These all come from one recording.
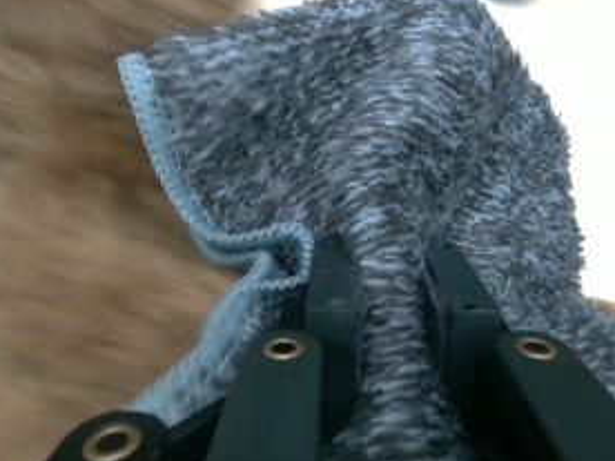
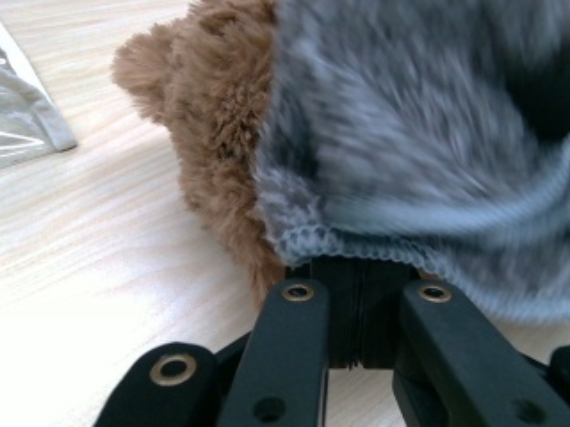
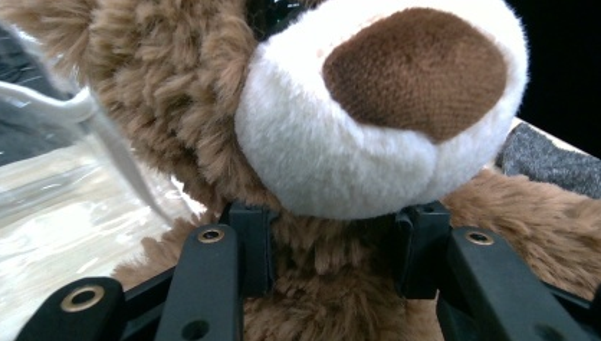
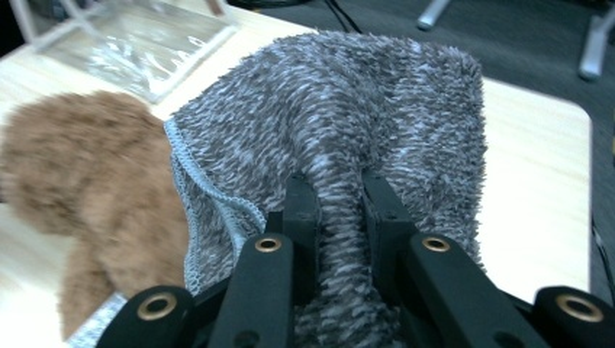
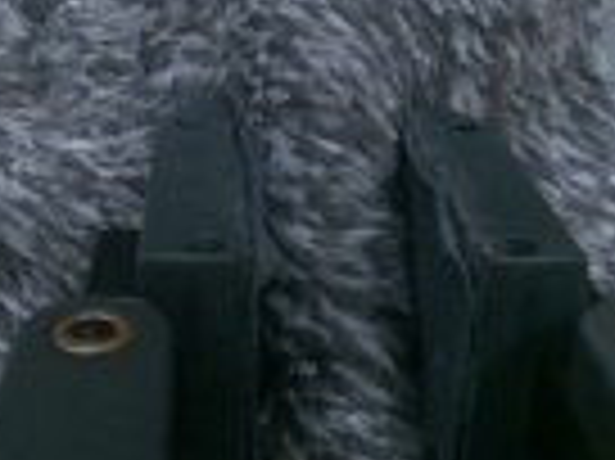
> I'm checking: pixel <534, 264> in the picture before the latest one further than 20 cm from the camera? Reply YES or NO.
YES
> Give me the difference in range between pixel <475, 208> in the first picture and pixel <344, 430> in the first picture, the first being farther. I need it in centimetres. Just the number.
4.8
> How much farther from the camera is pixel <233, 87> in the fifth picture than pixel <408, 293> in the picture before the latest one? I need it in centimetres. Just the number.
4.8
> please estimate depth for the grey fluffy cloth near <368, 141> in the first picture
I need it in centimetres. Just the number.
10.0
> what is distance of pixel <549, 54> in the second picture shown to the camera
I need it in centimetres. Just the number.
6.8
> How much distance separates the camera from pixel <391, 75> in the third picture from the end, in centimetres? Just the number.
6.6
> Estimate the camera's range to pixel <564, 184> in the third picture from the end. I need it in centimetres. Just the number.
38.9
